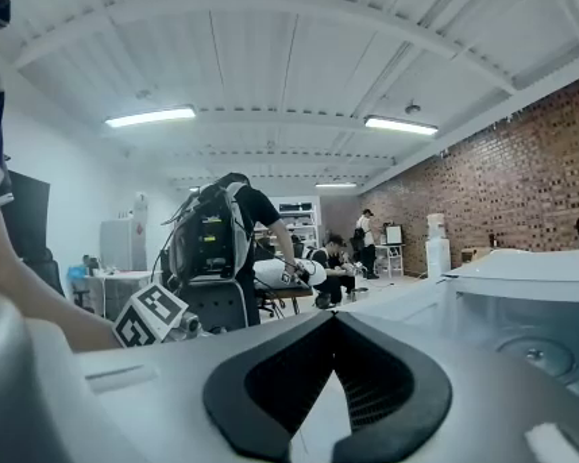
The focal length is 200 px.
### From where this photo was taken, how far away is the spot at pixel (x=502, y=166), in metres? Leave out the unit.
1.745

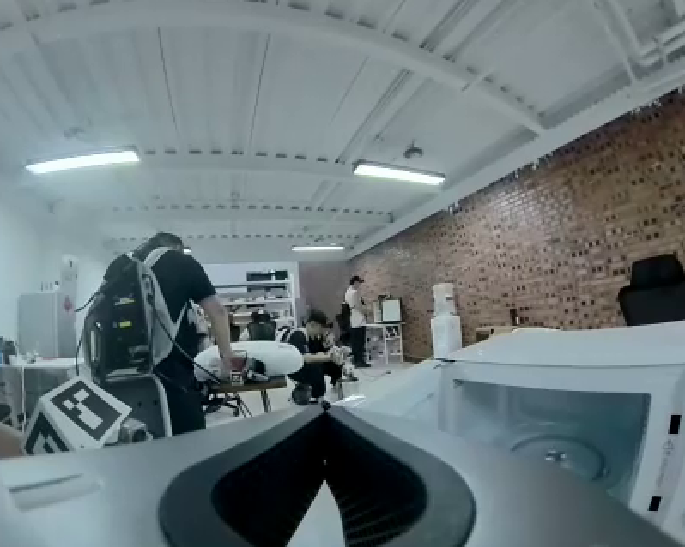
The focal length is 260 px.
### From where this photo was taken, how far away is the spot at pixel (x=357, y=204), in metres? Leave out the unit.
4.519

